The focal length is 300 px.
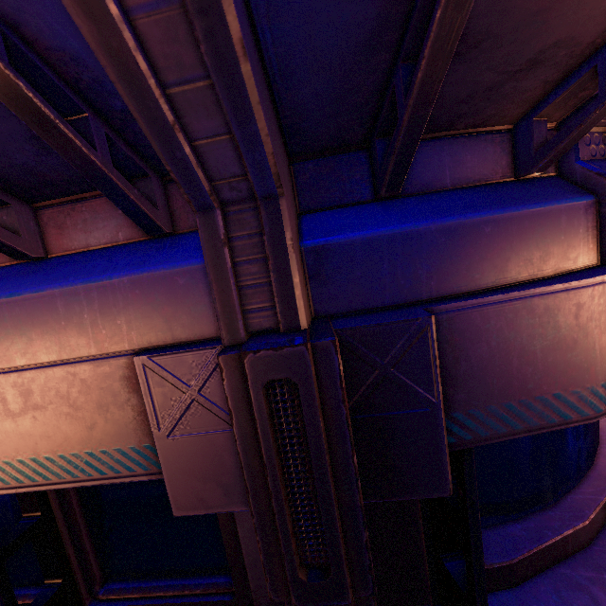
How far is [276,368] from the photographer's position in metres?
1.01

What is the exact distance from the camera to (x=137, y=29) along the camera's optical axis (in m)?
0.67

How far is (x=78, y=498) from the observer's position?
93.8 inches

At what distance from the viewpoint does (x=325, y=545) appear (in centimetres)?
116

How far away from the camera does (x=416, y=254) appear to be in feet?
4.33

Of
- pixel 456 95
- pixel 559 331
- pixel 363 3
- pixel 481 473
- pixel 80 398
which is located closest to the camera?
pixel 363 3

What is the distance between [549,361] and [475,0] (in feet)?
4.37

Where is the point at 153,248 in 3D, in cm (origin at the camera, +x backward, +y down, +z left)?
(-139, -25, 69)

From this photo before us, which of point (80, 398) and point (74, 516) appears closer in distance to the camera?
point (80, 398)

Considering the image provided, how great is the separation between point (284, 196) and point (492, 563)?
109 inches

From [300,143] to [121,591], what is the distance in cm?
348

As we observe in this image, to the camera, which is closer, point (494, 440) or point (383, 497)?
point (383, 497)

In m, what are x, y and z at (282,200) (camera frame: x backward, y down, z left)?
(-1.04, -0.35, 0.07)

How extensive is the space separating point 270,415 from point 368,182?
112 cm

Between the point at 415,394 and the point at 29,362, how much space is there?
1.73 metres

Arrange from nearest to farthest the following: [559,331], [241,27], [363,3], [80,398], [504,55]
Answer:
1. [241,27]
2. [363,3]
3. [504,55]
4. [559,331]
5. [80,398]

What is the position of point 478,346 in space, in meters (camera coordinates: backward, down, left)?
(-1.28, 0.18, -0.74)

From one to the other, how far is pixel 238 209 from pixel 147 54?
470 millimetres

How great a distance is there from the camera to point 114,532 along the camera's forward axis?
7.95 ft

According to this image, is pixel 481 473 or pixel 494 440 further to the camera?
pixel 481 473

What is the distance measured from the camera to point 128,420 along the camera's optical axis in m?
1.44

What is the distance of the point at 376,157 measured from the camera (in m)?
1.33

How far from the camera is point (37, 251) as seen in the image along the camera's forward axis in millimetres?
1449
